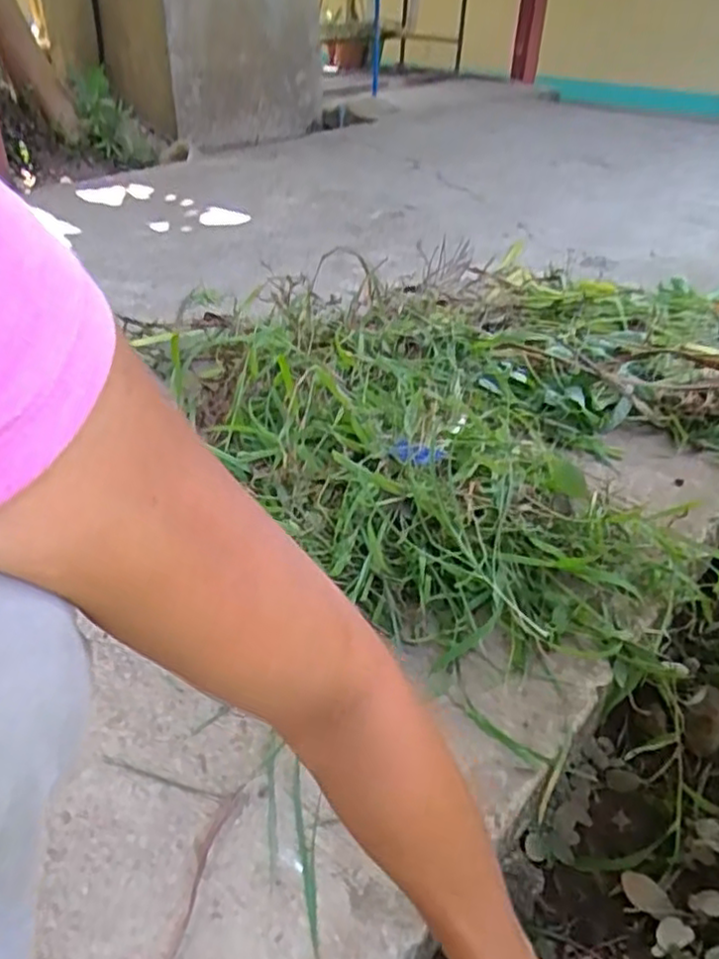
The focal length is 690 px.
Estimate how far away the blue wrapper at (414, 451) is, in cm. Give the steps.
Edge pixels: (391, 447), (442, 460)
True size ≈ 5.6 cm
Size in pixels = sqrt((442 - 391)^2 + (460 - 447)^2) = 53 px
Depth = focal length * true size / size in pixels = 690 * 5.6 / 53 = 72.9 cm
